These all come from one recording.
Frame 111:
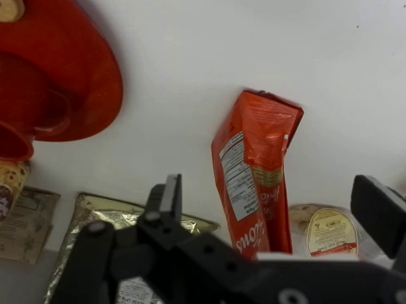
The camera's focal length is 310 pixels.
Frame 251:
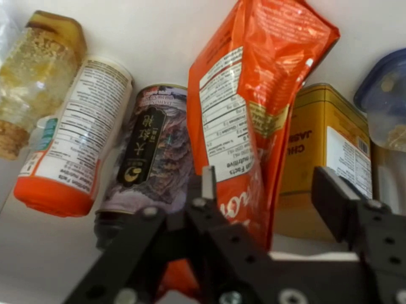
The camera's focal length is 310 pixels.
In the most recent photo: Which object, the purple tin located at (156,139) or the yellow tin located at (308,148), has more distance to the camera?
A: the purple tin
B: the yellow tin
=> A
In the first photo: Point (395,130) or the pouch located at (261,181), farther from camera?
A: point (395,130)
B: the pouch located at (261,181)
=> A
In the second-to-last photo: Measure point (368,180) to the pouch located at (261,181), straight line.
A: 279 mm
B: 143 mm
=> B
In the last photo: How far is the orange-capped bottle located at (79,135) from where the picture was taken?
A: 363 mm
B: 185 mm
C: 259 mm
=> C
